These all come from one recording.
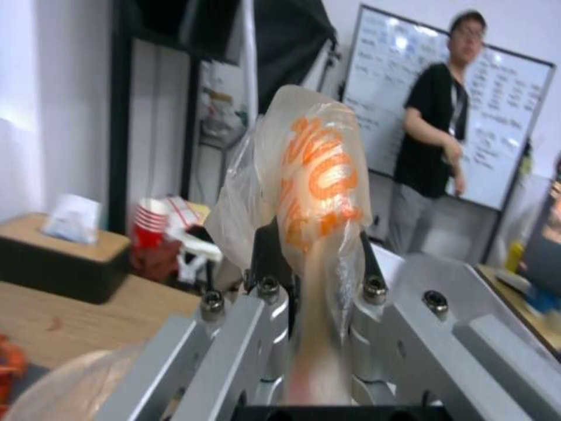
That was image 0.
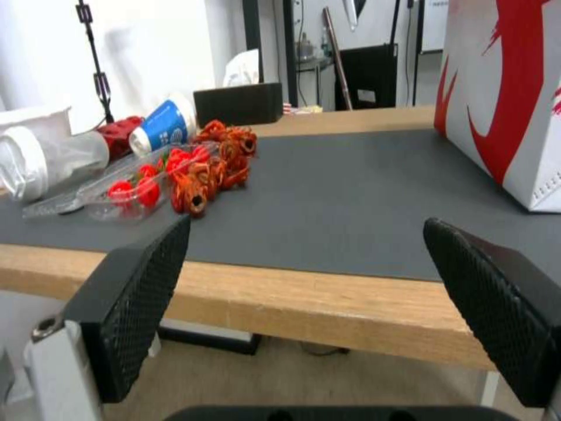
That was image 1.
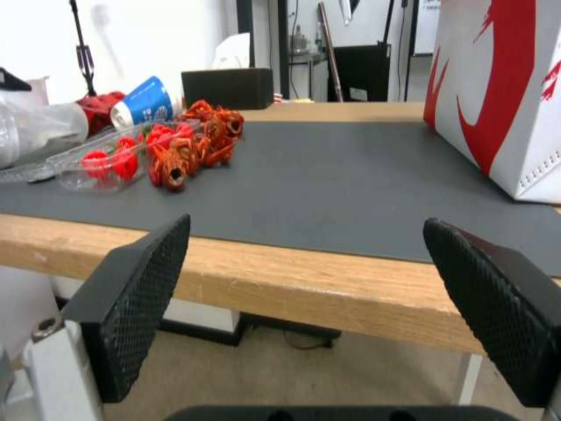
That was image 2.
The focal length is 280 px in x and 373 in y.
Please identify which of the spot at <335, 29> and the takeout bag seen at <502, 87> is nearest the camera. takeout bag seen at <502, 87>
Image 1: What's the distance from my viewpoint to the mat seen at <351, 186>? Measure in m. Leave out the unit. 0.35
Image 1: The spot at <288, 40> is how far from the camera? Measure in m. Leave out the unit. 1.31
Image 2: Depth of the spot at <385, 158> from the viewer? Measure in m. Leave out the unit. 0.37
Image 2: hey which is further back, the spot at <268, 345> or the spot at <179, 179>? spot at <268, 345>
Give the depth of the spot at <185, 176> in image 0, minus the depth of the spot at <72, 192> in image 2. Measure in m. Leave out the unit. 0.90
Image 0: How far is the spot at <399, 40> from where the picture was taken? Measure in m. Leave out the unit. 2.11
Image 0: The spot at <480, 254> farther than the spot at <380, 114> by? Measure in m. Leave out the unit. 0.48
